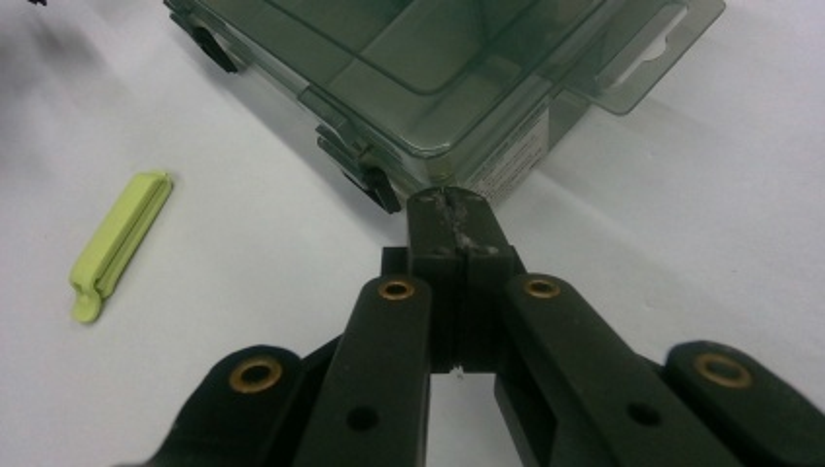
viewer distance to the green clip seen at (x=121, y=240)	167 millimetres
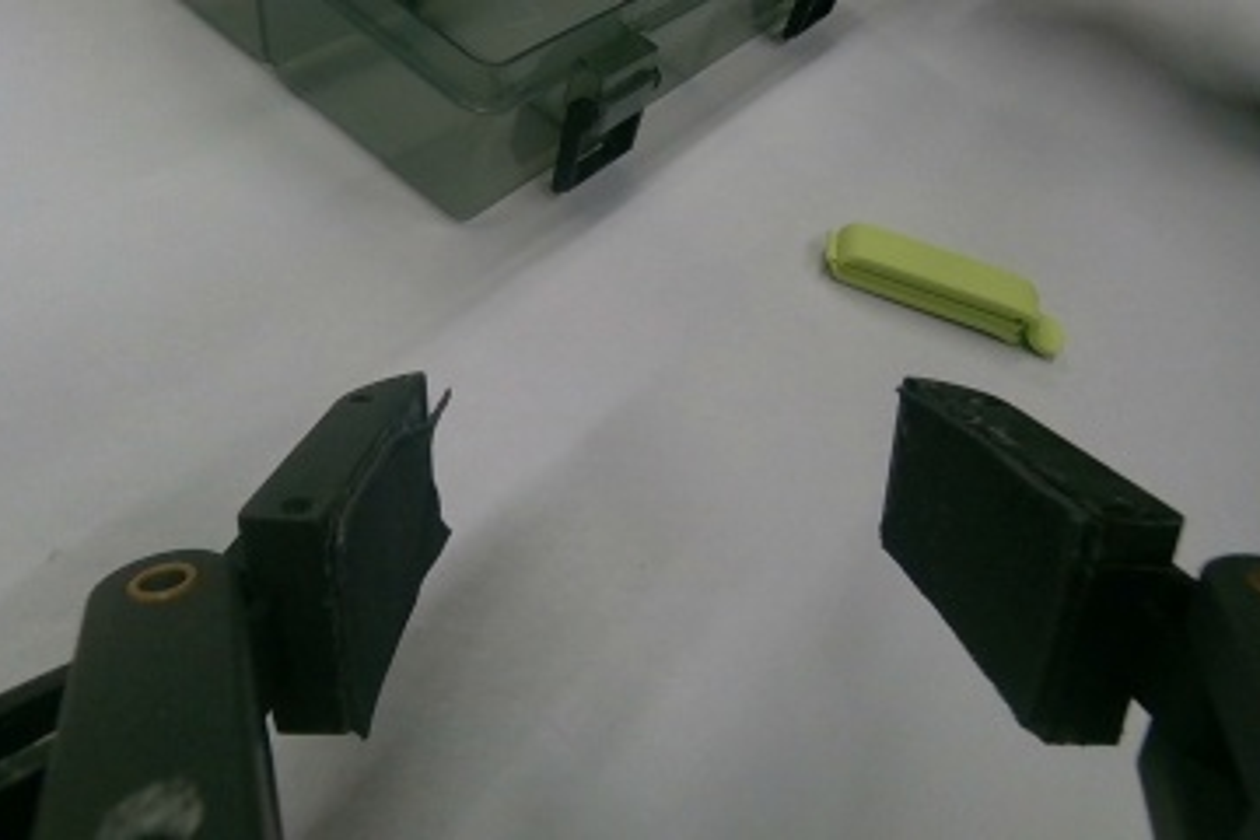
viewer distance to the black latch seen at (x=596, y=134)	167 millimetres
